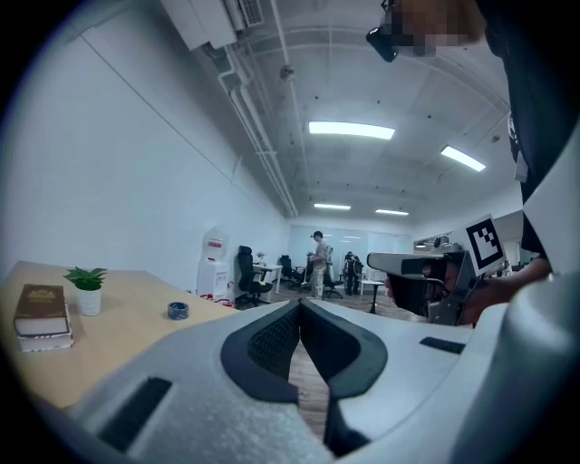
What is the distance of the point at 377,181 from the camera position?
4019mm

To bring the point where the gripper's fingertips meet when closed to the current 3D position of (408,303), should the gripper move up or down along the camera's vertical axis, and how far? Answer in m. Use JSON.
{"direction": "down", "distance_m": 0.060}

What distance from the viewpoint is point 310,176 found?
445.9 centimetres

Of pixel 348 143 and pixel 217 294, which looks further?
pixel 348 143

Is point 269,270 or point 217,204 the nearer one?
point 217,204

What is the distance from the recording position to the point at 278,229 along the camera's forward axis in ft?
16.593

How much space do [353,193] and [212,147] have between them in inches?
183.06

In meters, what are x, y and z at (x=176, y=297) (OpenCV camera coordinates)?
(-0.661, 0.369, 0.589)

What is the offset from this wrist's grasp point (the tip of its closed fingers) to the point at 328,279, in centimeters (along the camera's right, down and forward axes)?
(97.7, 128.6, 359.3)

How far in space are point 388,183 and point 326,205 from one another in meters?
2.288

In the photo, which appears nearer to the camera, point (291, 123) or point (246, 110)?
point (246, 110)

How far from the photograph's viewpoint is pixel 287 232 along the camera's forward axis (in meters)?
5.683

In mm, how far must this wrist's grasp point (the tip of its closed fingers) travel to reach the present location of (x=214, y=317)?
659

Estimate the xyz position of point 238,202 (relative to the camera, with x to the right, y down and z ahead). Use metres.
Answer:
(-1.025, -0.559, 2.428)

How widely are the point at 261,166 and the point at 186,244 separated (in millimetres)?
2608

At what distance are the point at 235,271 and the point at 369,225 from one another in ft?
16.578

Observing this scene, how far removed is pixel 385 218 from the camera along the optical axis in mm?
5038

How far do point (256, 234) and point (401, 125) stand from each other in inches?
155.25

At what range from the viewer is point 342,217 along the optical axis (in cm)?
534.8

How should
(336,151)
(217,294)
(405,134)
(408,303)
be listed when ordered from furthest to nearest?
(336,151), (405,134), (217,294), (408,303)

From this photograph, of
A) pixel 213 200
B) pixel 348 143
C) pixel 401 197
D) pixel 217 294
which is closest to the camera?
pixel 217 294

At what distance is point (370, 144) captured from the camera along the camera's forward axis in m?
2.626

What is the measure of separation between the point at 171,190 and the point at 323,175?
4.188 m

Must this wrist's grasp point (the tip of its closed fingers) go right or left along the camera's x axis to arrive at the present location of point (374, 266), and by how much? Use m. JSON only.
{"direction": "right", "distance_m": 0.116}

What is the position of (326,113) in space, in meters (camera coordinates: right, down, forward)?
(0.611, -2.204, 2.036)

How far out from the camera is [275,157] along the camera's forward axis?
2333mm

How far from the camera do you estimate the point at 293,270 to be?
15.654 ft
